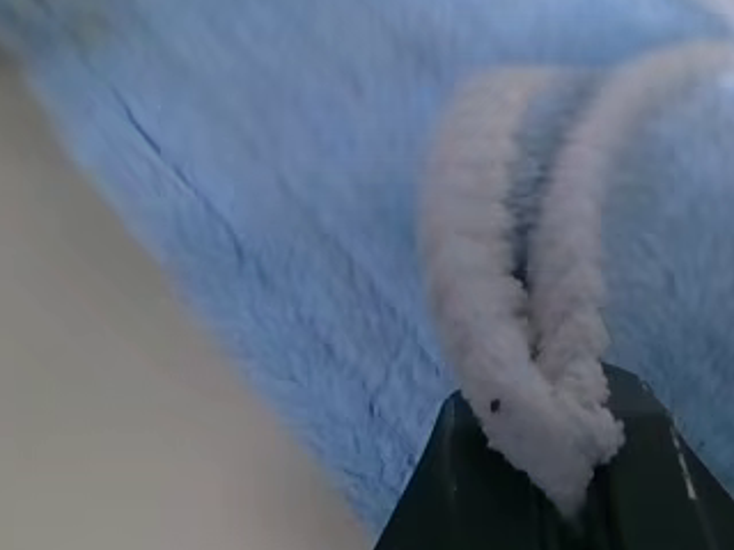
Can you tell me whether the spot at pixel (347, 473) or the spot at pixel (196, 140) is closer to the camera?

The spot at pixel (347, 473)

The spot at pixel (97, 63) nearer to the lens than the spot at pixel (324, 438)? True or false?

False

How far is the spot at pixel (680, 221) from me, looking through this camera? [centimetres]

10.7 cm

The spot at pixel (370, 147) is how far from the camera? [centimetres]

12.3 cm

